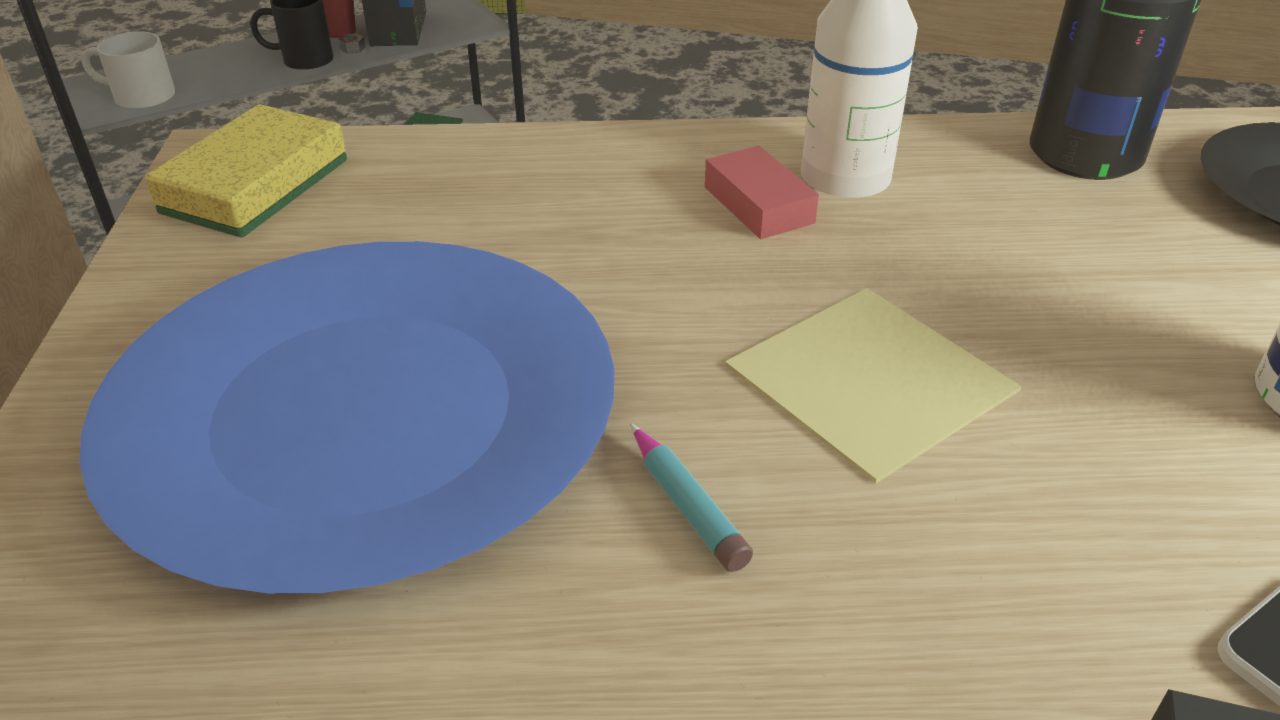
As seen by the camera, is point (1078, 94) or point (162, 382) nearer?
point (162, 382)

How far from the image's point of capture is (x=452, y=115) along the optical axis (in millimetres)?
1881

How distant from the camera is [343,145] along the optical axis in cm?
72.2

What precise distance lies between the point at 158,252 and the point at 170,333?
11.0 cm

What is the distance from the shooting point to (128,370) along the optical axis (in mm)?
535

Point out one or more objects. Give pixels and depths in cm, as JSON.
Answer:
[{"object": "plate", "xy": [347, 417], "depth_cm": 52.7}, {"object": "sponge", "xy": [247, 170], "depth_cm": 66.5}]

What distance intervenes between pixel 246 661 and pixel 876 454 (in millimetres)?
293

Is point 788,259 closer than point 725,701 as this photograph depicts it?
No

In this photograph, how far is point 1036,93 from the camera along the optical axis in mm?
2867

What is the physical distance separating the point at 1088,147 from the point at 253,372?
532 millimetres

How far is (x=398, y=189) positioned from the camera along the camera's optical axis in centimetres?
70.1

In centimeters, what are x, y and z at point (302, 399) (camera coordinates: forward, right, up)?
(53.7, -17.1, -2.0)

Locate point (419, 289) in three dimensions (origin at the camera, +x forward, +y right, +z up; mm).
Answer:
(599, -124, 40)

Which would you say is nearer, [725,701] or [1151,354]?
[725,701]

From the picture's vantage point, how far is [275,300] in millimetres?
588

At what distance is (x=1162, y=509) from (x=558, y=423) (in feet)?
0.924

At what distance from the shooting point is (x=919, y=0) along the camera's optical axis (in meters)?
2.985

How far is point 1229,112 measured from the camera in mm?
784
